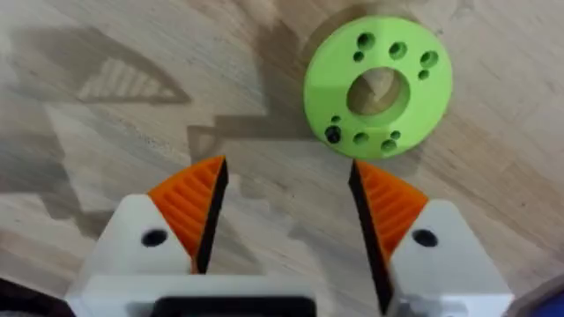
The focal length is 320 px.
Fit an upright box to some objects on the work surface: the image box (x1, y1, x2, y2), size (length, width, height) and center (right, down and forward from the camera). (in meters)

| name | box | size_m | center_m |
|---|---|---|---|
| green plastic ring | [304, 16, 452, 158] | [0.091, 0.090, 0.018] | [0.060, -0.044, 0.210] |

